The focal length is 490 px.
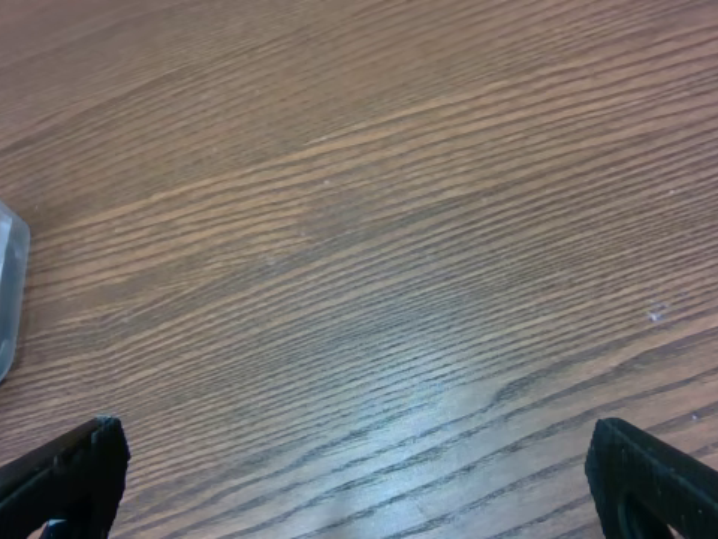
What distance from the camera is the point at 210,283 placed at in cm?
24.0

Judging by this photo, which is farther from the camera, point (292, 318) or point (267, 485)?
point (292, 318)

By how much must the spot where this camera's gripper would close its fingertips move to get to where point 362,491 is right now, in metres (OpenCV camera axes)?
(0.003, 0.047, 0.083)

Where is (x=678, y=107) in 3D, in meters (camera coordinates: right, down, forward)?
(0.159, -0.081, 0.243)

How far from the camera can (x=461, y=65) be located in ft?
0.947

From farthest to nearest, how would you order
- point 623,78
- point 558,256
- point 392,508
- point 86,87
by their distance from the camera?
1. point 86,87
2. point 623,78
3. point 558,256
4. point 392,508

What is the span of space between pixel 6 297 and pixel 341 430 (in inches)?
7.53

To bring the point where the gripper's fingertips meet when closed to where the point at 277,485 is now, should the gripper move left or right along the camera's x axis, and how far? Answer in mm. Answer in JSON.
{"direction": "left", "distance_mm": 29}

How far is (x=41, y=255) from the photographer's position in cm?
27.3

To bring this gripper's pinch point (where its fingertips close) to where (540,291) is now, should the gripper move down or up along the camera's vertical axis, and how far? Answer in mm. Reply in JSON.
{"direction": "up", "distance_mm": 25}

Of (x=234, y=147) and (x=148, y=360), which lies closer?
(x=148, y=360)

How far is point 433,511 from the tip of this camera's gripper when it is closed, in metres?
0.096

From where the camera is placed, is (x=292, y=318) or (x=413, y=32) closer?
(x=292, y=318)

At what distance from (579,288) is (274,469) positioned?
144 mm

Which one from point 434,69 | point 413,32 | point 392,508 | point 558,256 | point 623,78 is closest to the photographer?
point 392,508

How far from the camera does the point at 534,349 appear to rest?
0.194 metres

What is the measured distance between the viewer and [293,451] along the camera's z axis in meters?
0.190

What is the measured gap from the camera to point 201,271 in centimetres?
24.5

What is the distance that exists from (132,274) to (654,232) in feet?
0.823

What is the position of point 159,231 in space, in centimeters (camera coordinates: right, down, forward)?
(-11.0, -2.1, 26.5)

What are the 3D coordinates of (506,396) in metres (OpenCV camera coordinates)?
(0.056, 0.048, 0.187)

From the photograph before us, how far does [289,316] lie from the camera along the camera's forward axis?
0.727 feet

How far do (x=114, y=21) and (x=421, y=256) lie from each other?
356mm

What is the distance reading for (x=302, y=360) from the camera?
0.209m

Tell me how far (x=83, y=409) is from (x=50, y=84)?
11.09 inches

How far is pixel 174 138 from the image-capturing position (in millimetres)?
304

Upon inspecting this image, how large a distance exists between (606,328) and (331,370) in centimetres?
11.2
